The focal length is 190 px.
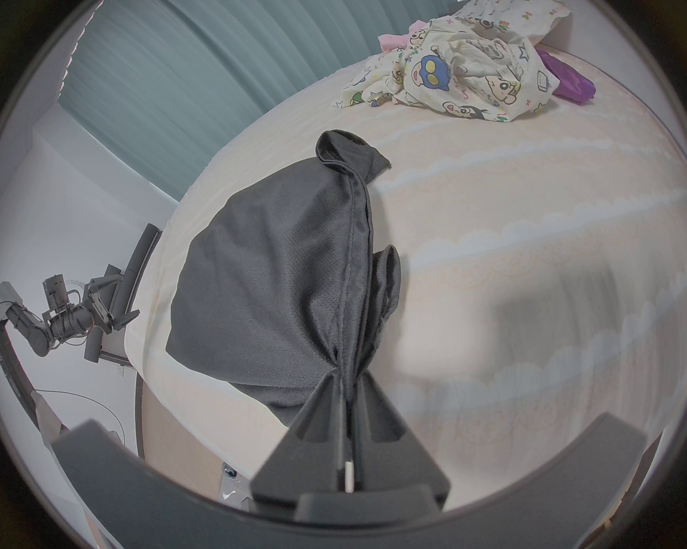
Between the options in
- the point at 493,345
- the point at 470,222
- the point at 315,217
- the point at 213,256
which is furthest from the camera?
the point at 213,256

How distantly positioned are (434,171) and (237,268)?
0.603ft

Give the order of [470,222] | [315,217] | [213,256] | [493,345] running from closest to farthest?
[493,345], [470,222], [315,217], [213,256]

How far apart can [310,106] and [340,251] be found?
22.06 inches

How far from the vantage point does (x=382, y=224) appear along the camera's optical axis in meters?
0.130

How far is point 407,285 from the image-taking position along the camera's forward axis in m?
0.103

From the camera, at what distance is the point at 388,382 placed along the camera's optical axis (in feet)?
0.281

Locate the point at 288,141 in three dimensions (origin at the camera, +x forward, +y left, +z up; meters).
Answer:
(0.318, 0.111, 0.272)

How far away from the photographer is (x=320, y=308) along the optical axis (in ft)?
0.346

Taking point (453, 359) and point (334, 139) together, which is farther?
point (334, 139)

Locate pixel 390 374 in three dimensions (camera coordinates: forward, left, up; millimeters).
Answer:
(87, -24, -51)

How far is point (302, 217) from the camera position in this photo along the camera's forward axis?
5.10 inches

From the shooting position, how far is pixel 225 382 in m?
0.132

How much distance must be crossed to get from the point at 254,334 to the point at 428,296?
11.5cm

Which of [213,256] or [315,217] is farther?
[213,256]

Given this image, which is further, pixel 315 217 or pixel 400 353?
pixel 315 217

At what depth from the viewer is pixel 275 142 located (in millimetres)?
362

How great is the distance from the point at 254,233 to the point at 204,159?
6.929 ft

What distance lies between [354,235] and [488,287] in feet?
0.274

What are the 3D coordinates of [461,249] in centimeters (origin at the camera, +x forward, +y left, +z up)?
(9.7, -6.9, 1.5)

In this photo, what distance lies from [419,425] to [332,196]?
15.4 cm

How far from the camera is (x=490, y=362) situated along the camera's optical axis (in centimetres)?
6.8

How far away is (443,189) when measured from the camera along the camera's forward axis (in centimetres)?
11.9
